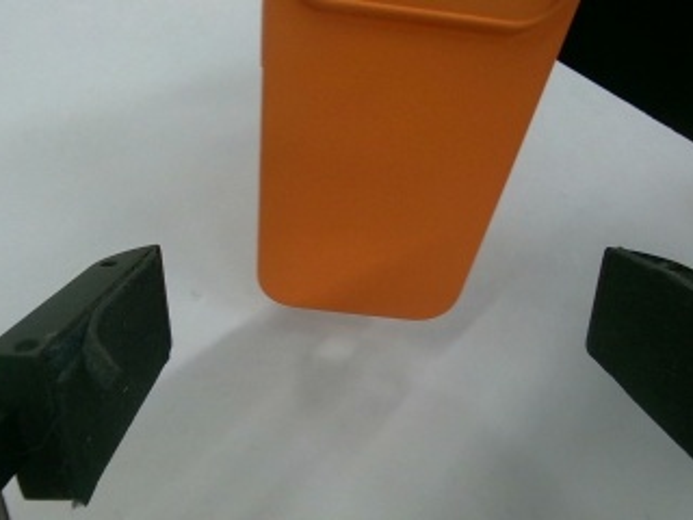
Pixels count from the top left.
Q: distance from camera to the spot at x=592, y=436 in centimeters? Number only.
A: 20.1
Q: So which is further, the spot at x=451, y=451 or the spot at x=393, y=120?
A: spot at x=451, y=451
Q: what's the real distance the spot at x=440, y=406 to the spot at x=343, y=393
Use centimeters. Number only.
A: 4.1
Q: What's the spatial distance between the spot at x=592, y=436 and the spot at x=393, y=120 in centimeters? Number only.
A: 16.2
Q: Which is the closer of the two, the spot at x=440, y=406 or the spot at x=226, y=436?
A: spot at x=226, y=436
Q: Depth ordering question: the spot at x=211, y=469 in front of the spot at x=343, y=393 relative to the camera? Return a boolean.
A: true
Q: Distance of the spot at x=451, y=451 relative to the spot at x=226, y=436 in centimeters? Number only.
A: 8.5
